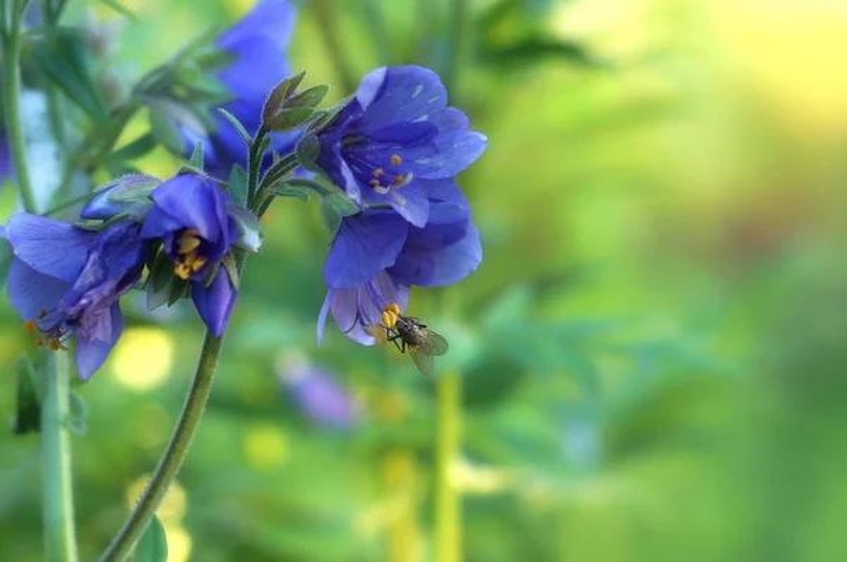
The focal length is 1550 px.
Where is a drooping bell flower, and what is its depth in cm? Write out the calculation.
Position in the image: (398, 141)
Edges: (333, 181), (455, 108)
Apparent span = sqrt((455 - 333)**2 + (181 - 108)**2) = 142 px
True span ~ 1.7 cm
Distance = focal length * true span / apparent span = 1550 * 1.7 / 142 = 18.6 cm
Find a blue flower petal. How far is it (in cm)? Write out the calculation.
Position in the image: (400, 96)
Edges: (359, 102), (445, 89)
Apparent span = sqrt((445 - 359)**2 + (102 - 89)**2) = 87 px
True span ~ 1.0 cm
Distance = focal length * true span / apparent span = 1550 * 1.0 / 87 = 17.8 cm
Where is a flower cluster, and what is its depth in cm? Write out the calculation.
Position in the image: (398, 196)
Edges: (370, 343), (415, 67)
Apparent span = sqrt((415 - 370)**2 + (343 - 67)**2) = 280 px
True span ~ 3.4 cm
Distance = focal length * true span / apparent span = 1550 * 3.4 / 280 = 18.8 cm
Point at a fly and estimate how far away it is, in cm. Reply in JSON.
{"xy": [410, 338], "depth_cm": 19.7}
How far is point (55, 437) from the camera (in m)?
0.213
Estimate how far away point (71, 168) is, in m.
0.229
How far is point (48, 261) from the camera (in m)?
0.185
